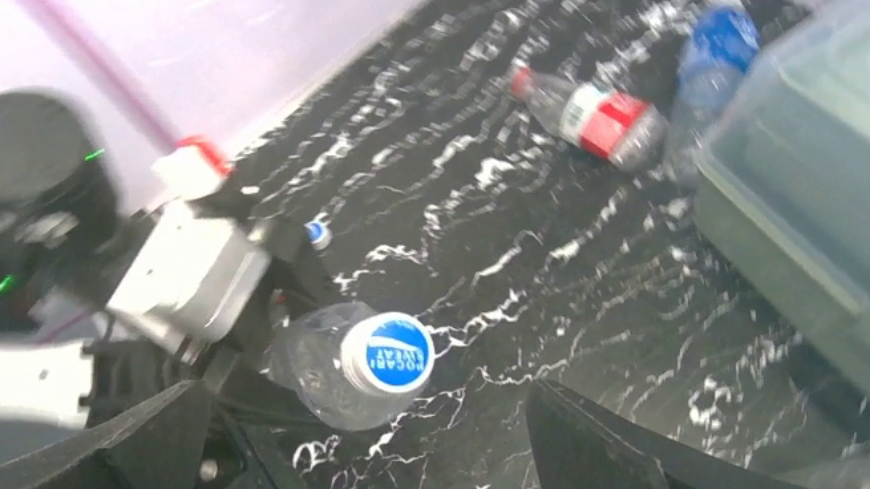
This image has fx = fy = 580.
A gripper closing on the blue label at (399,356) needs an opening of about 0.024 meters.
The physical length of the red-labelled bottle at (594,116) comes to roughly 0.169 meters.
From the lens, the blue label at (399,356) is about 0.206 meters away.
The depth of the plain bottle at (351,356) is 0.215 meters.
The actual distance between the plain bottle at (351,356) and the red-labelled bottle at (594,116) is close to 0.458 meters.
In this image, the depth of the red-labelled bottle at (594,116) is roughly 0.556 meters.
